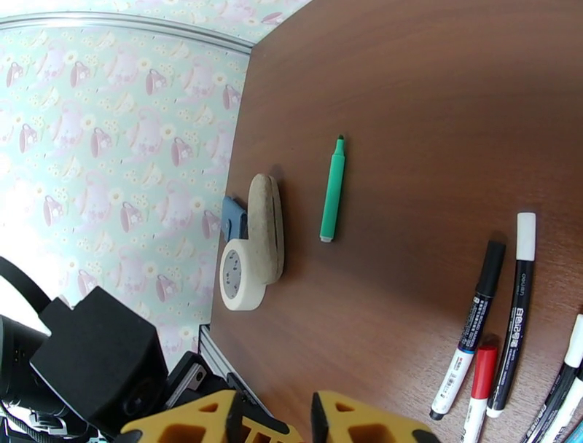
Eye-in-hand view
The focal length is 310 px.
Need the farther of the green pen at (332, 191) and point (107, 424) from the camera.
the green pen at (332, 191)
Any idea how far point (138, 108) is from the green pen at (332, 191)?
about 52.0 centimeters
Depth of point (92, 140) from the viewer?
about 54.6 centimeters
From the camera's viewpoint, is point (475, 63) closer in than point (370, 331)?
yes
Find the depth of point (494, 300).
about 18.0 centimeters
